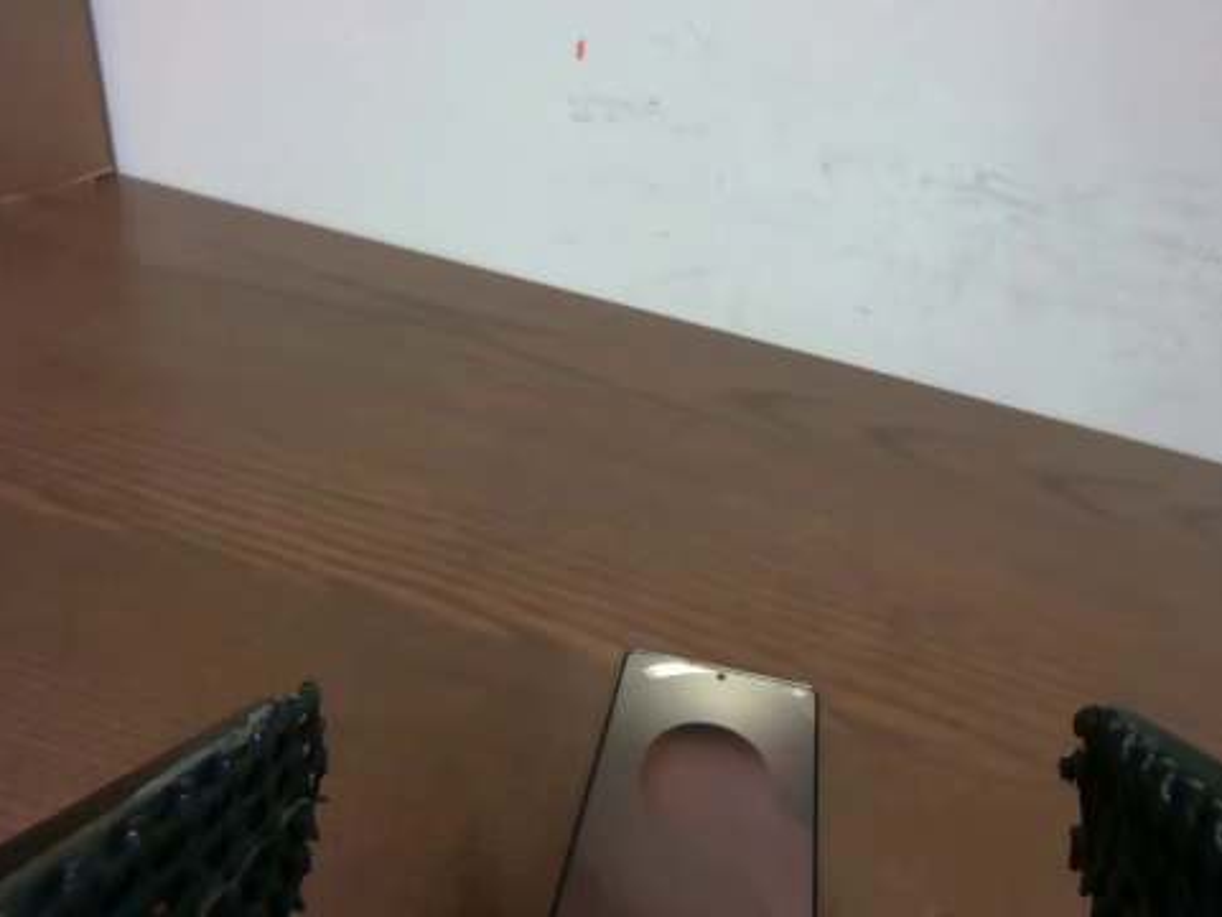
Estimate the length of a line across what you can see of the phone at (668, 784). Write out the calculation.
True size ≈ 7.9 cm
Endpoints: (588, 783), (815, 786)
Apparent size = √((815 − 588)² + (786 − 783)²) = 227 px
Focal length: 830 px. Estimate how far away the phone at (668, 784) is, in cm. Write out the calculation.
Depth = focal length × true size ÷ apparent size = 830 × 7.9 ÷ 227 = 28.9 cm
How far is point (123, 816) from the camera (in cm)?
6.7
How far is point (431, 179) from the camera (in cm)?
58.7
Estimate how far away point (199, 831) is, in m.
0.077
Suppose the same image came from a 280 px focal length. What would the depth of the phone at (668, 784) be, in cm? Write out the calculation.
Depth = focal length × true size ÷ apparent size = 280 × 7.9 ÷ 227 = 9.7 cm
